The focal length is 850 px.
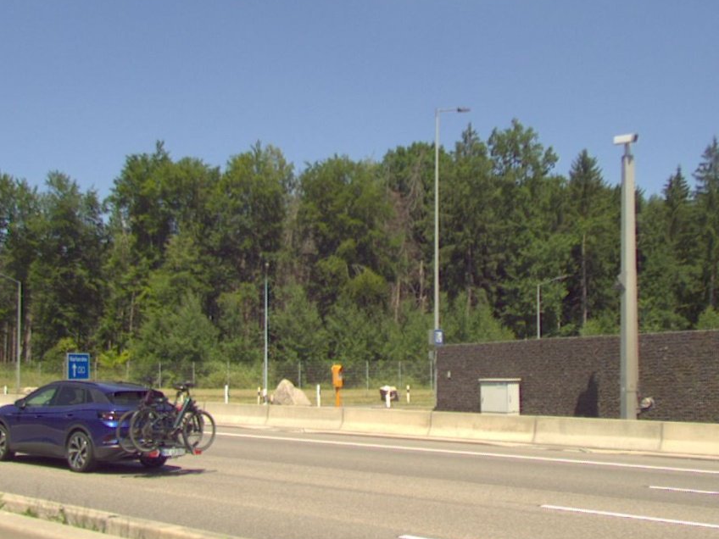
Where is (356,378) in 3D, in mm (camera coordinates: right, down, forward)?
(-292, 8809, 69897)

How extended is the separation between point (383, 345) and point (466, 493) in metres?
60.6

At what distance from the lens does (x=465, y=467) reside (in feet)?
58.7

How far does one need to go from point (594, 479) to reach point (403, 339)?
57976 mm

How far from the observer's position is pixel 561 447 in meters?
23.4

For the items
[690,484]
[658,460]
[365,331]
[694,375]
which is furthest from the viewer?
[365,331]

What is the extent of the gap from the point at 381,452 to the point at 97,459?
31.2ft

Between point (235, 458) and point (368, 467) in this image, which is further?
point (368, 467)

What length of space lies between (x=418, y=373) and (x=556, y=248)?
17.5m

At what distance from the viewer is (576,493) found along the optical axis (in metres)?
13.7

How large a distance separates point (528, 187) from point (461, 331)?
1622 centimetres

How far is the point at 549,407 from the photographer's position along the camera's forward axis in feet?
94.1

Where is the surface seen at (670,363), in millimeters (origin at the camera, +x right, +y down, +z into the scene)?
(9282, 2790, 25913)

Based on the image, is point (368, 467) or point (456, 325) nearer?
point (368, 467)

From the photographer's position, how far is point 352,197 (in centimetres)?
7687

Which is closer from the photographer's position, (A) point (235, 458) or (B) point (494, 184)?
(A) point (235, 458)

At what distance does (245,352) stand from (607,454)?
53.6 meters

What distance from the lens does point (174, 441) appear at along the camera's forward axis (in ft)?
43.4

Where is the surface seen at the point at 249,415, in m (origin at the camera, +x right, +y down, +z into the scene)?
(-1.64, 2.13, 12.47)

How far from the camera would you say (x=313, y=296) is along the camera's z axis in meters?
77.8

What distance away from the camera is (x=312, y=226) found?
78890 mm

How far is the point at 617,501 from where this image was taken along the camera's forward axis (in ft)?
41.9

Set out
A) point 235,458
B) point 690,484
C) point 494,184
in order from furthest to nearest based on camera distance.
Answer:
point 494,184 > point 690,484 > point 235,458
